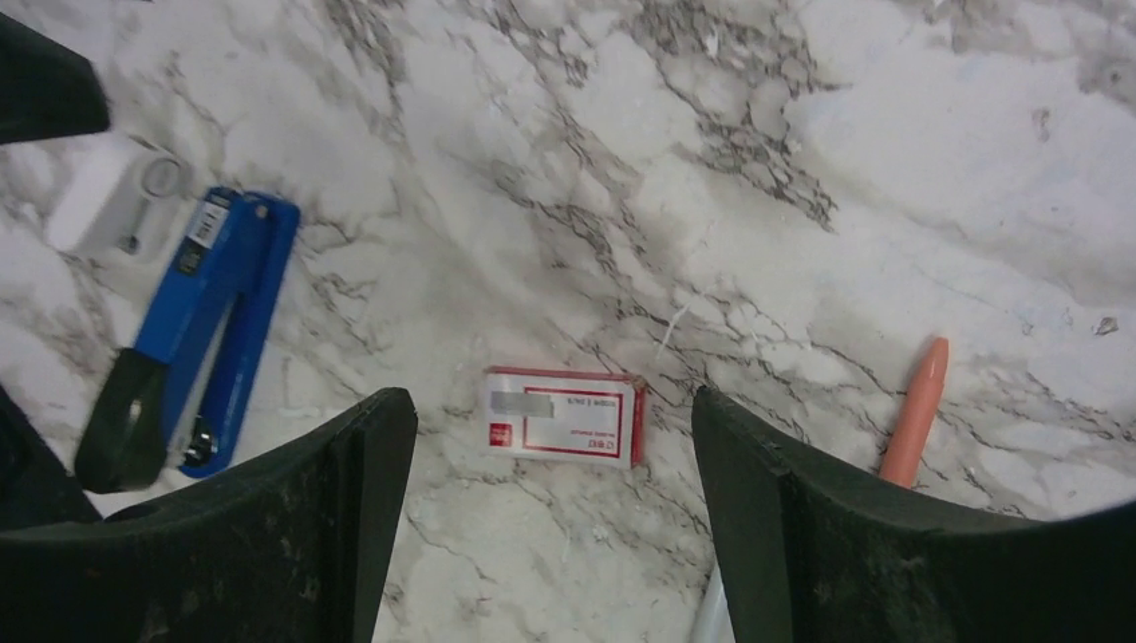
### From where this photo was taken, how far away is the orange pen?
0.220 m

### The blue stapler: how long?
0.142 m

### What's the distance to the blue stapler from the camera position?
0.260 m

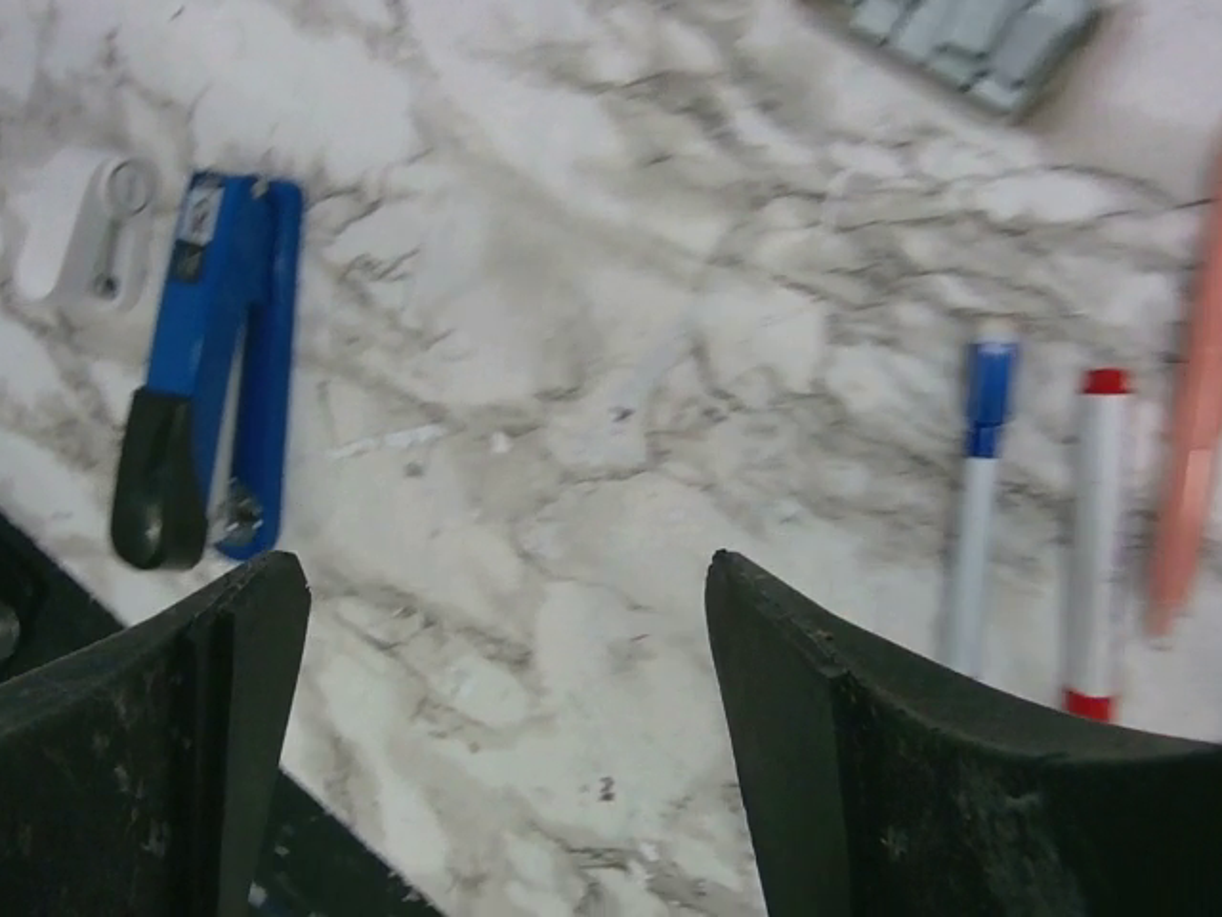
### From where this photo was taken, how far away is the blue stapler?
0.296 m

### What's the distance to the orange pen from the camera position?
0.214 m

